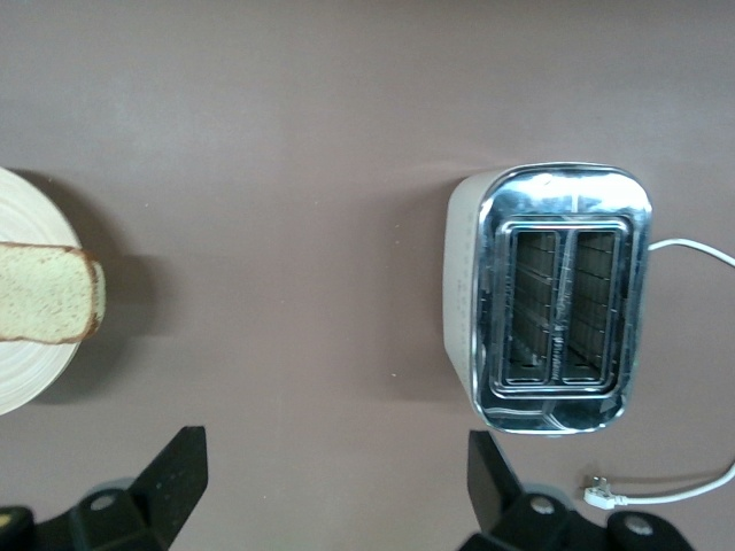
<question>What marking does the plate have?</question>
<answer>The plate has fine concentric rings on its surface.</answer>
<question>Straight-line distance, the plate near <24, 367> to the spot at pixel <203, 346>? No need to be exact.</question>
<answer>227 millimeters.</answer>
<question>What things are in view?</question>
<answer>Toaster, power cord with plug, bread, plate, gripper fingers</answer>
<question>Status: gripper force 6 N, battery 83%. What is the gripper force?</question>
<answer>6 N</answer>
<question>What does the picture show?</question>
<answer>A white and chrome toaster sits on a plain grey-brown surface, with bread on a white plate at the left and two black gripper fingers at the bottom.</answer>
